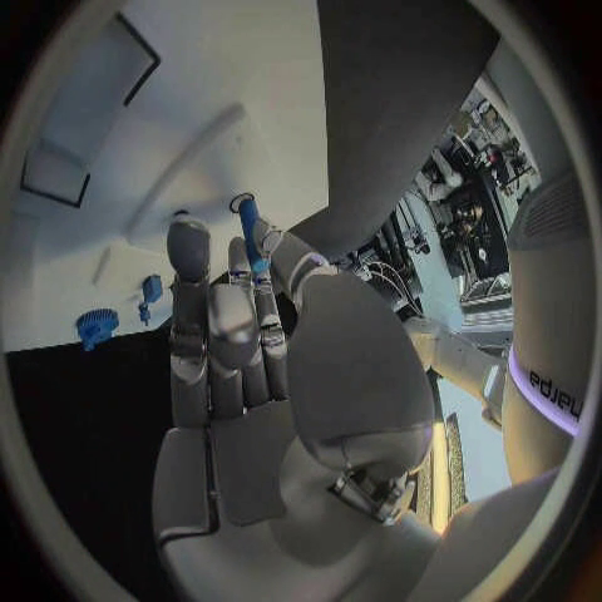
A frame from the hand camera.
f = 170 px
Question: How much is the distance from the point at [400, 134] to the point at [222, 262], in centimeters? Number only.
Answer: 26.2

Question: How much is the distance from the point at [381, 187] to the point at [424, 144], in centimeters? Number only.
Answer: 9.5

Question: How much is the distance from the point at [376, 173] to the point at [236, 193], in centimeters? Number only.
Answer: 19.9

Question: How far does the point at [381, 187] lie from the point of view of this shot, in centimeters? Number only.
Answer: 24.7

Question: Work out which of the point at [348, 215] and the point at [236, 193] is closer to the camera.
Answer: point at [236, 193]

Question: What depth does the camera see the point at [400, 134] at, in centimeters? Number only.
Answer: 13.9

Question: The point at [376, 173]: more than 33 centimeters from the lens or not?
Answer: No.

Question: From the camera, how far is the point at [424, 144], in centimeters? Number only.
Answer: 16.4

